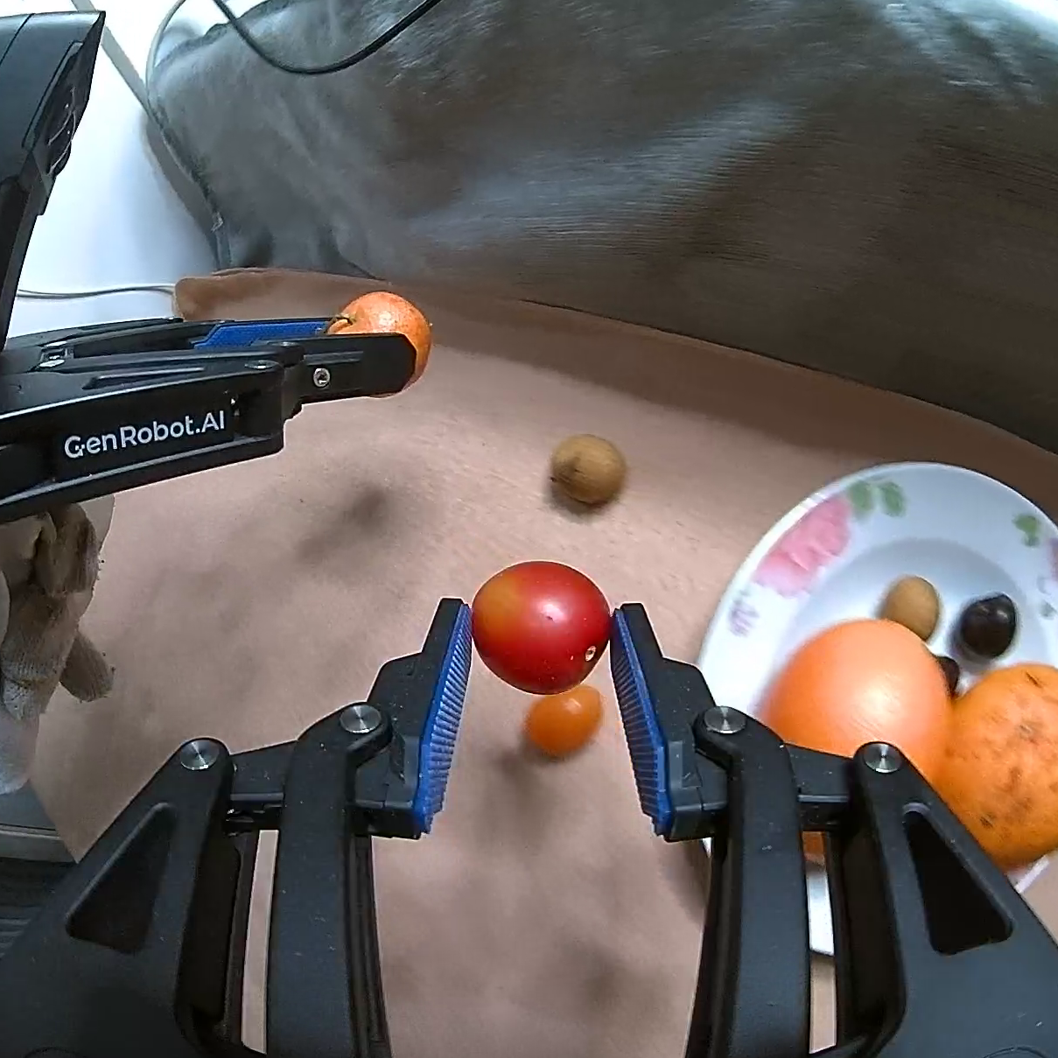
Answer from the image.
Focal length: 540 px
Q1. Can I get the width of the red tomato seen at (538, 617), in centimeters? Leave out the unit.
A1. 3.0

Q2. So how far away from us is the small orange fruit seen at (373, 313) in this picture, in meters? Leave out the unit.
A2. 0.165

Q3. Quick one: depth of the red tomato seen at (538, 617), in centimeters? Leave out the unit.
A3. 10.9

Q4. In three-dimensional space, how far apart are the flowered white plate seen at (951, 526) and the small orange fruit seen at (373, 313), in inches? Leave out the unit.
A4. 8.7

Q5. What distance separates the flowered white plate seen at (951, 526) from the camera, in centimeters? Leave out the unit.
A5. 16.1

